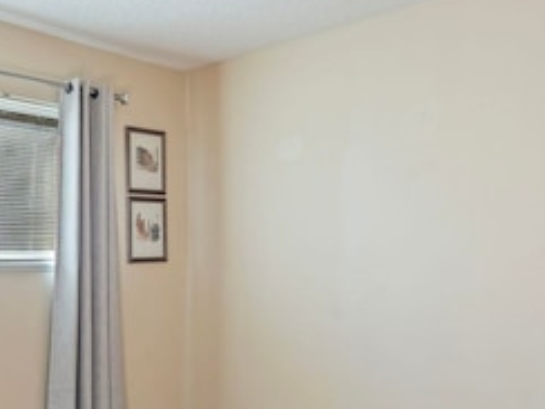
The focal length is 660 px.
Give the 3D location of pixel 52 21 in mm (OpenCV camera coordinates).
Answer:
(-1168, -958, 3427)

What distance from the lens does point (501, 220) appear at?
3.18 metres

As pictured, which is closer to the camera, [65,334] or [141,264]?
[65,334]

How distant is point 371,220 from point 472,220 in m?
0.52

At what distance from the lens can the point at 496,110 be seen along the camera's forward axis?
10.6 feet

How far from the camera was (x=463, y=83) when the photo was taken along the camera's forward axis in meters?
3.32

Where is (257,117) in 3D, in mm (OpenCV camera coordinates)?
(-113, -517, 4093)

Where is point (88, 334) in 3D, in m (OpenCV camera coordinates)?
(-1.01, 0.71, 3.45)

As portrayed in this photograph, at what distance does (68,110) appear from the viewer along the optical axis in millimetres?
3552

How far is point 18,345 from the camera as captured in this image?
3289 millimetres

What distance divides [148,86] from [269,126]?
0.82 meters

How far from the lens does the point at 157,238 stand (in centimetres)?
415

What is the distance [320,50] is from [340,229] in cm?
100

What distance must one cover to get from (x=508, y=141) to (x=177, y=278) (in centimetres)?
214

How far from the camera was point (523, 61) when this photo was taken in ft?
10.4

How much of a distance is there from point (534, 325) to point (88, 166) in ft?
7.68

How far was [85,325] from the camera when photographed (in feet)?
11.3

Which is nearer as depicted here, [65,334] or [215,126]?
[65,334]

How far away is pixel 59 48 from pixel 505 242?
2.50 metres

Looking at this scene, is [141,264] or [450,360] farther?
[141,264]

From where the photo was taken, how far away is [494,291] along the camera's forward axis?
10.4ft
